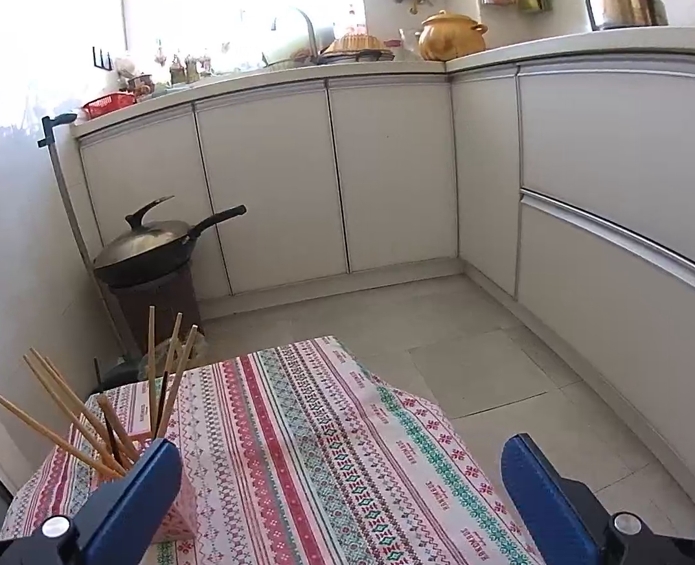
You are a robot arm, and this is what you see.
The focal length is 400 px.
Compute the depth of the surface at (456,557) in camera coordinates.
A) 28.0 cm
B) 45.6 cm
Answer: A
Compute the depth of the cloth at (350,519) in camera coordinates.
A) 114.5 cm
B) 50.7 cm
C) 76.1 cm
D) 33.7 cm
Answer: D
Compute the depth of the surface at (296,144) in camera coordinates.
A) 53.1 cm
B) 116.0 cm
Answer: B
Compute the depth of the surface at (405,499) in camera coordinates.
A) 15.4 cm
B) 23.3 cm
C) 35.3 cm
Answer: C
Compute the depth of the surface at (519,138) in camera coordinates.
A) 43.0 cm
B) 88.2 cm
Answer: B
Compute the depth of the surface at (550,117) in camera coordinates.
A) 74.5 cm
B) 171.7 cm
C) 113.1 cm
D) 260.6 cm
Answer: A
